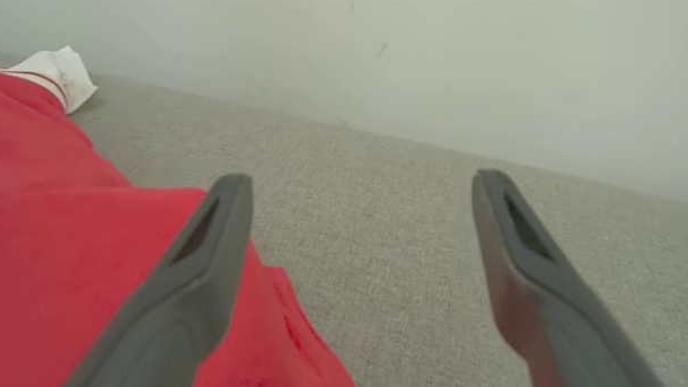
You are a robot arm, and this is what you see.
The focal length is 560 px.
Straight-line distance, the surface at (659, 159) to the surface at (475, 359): 37 cm.
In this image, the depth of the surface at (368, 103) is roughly 55 cm.
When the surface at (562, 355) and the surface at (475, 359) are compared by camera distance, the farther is the surface at (475, 359).
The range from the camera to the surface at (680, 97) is 46 cm.
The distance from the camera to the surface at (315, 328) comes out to 23 cm.
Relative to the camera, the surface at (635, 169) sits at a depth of 50 cm.
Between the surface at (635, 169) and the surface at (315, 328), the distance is 41 cm.
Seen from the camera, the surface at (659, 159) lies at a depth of 49 cm.
